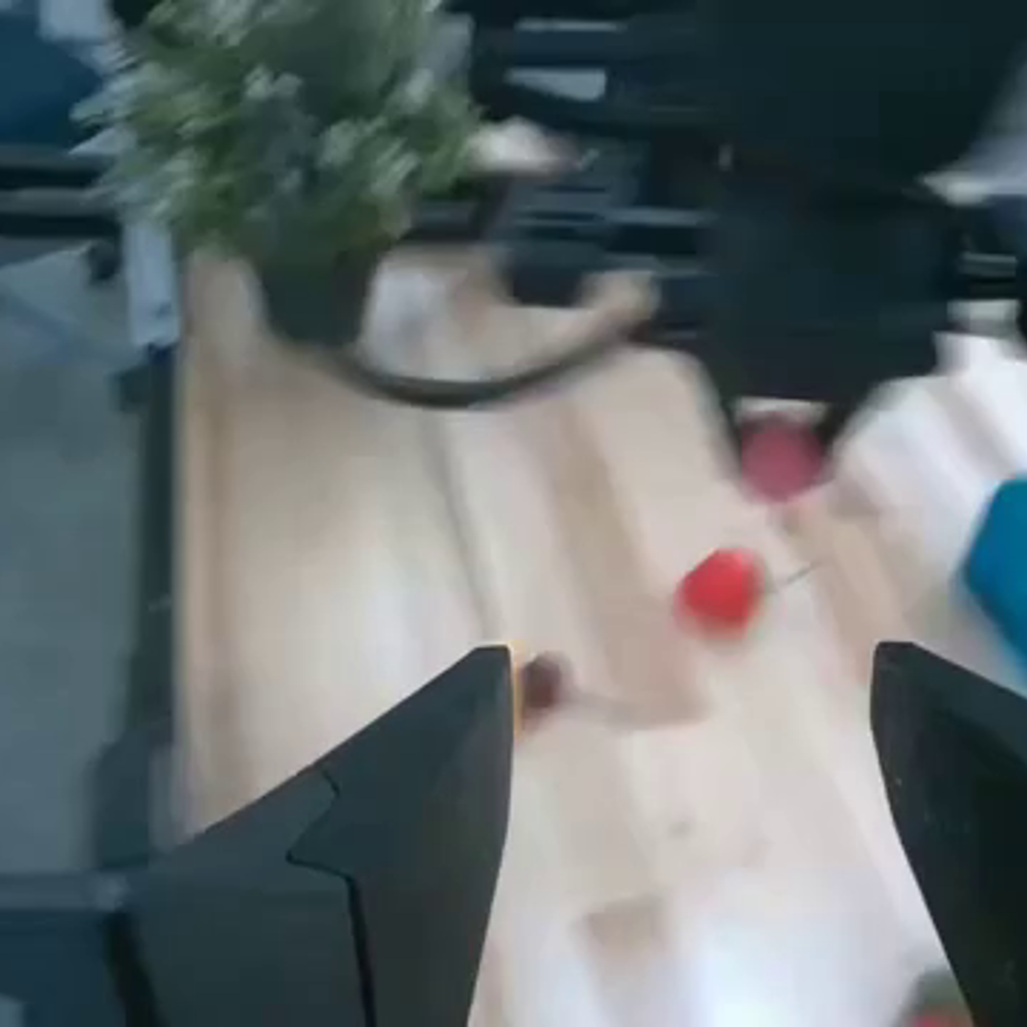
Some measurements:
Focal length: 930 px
If someone pokes the right side of the red cherry located at (723, 586) from the camera's perspective, does it slide farther or closer with respect to the leafy green plant?
Answer:
closer
Which side should I shove the leafy green plant from, right or left, so it slides out of the frame across the closer side edge?
Answer:
right
Which has less clearance from the photo's bottom edge, the red cherry located at (723, 586) or the leafy green plant?
Answer:
the red cherry
